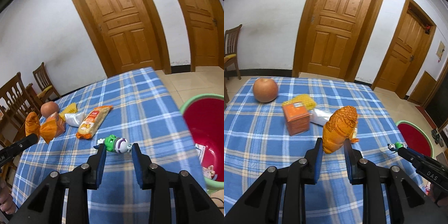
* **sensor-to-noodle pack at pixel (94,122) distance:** 0.22 m
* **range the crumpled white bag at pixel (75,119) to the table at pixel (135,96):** 0.16 m
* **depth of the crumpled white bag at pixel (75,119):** 0.25 m
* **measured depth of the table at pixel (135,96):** 0.26 m
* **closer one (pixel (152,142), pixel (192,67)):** pixel (152,142)
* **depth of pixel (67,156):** 0.20 m
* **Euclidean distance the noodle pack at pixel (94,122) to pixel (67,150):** 0.09 m
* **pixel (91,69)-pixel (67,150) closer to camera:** pixel (67,150)
